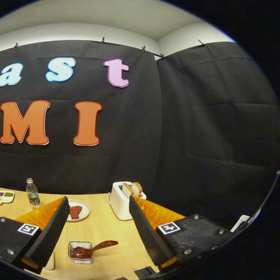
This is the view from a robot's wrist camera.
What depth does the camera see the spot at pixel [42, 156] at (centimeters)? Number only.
56.2
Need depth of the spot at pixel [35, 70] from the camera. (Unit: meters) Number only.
0.467
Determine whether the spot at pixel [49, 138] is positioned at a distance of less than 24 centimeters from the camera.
No
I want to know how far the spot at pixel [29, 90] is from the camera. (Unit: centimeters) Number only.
47.0
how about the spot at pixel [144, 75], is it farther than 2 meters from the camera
No
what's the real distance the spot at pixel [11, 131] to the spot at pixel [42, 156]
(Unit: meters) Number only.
0.281
